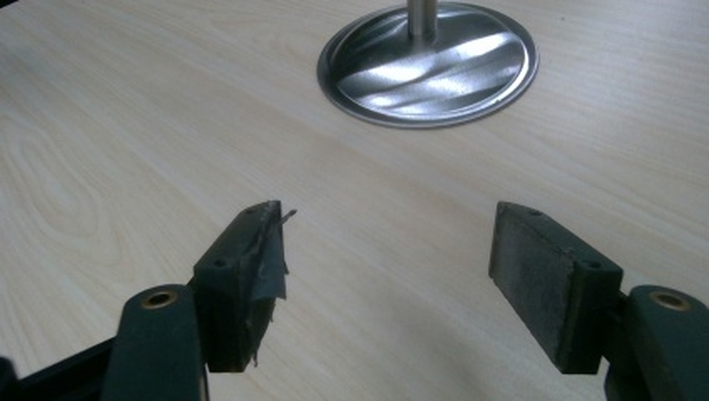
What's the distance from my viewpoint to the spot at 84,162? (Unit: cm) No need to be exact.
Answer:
23 cm
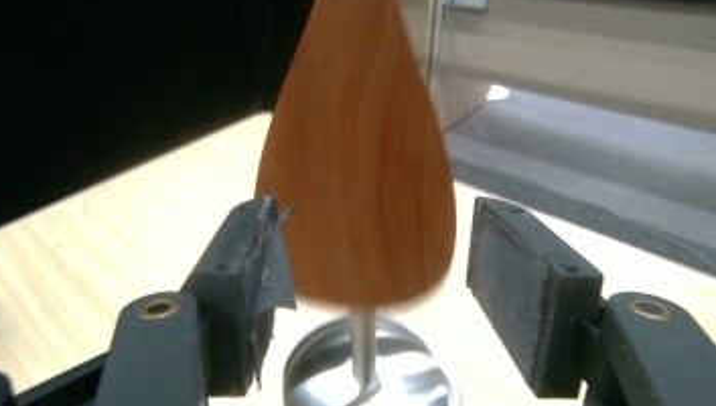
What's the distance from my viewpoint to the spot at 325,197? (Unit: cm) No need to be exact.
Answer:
17 cm
